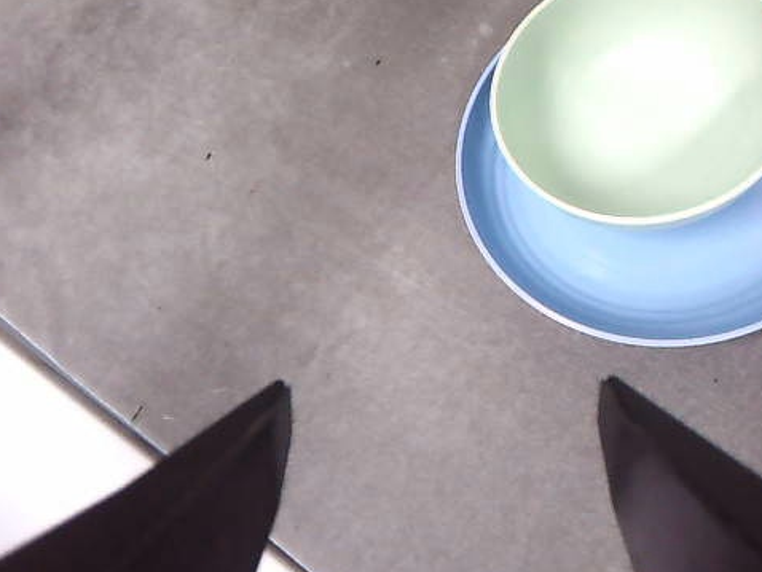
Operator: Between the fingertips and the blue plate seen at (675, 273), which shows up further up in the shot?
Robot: The blue plate seen at (675, 273)
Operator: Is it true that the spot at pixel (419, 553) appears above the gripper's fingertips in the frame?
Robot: No
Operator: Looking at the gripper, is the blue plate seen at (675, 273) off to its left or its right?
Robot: Right
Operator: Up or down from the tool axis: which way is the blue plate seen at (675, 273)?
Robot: Down
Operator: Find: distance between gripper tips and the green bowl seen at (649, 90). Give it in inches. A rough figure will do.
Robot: ~12 inches
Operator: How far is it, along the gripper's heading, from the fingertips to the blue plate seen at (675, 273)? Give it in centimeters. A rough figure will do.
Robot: ~21 centimeters
